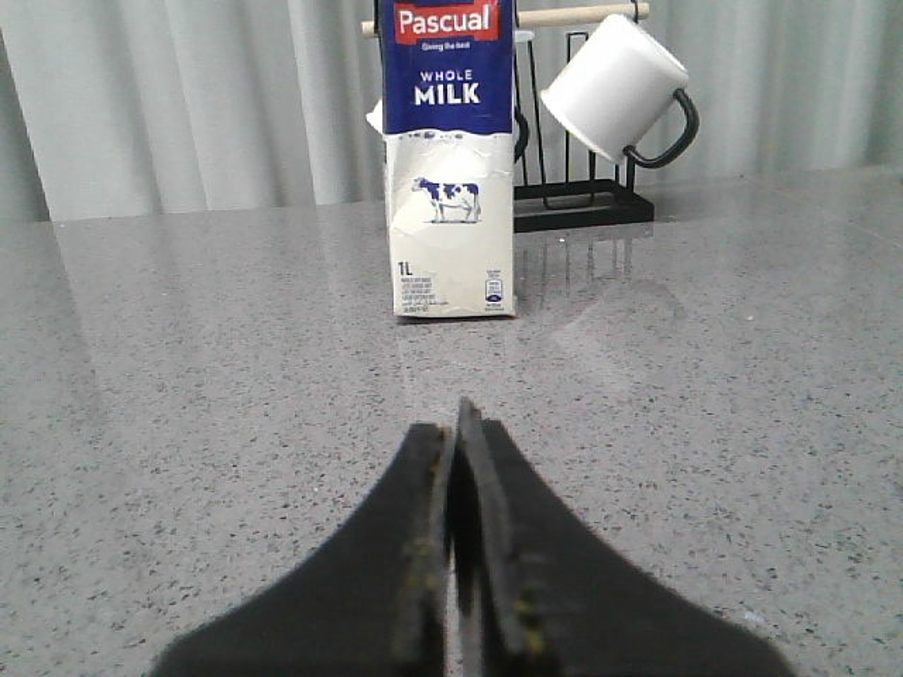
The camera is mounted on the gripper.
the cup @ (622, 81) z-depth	53.6 centimetres.
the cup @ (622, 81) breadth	11.5 centimetres.
